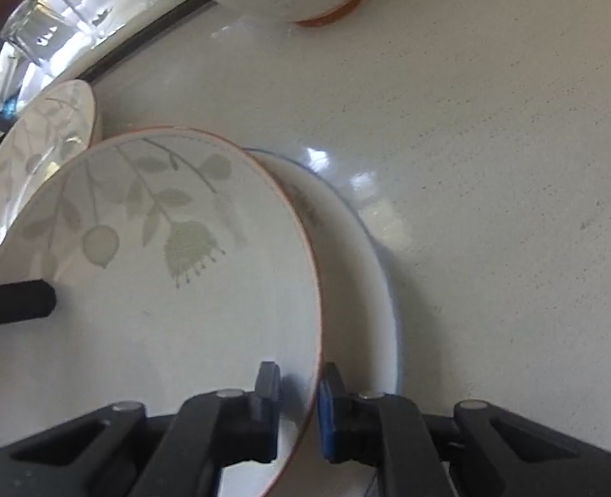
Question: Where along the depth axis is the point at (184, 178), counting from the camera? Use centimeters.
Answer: 18.4 centimeters

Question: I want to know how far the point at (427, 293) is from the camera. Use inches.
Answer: 7.4 inches

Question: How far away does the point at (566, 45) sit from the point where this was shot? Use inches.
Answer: 7.6 inches

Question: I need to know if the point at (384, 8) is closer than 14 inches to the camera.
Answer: yes

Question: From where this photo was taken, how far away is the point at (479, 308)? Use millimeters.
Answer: 176 millimeters

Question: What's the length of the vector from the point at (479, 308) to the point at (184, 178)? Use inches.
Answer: 5.1 inches

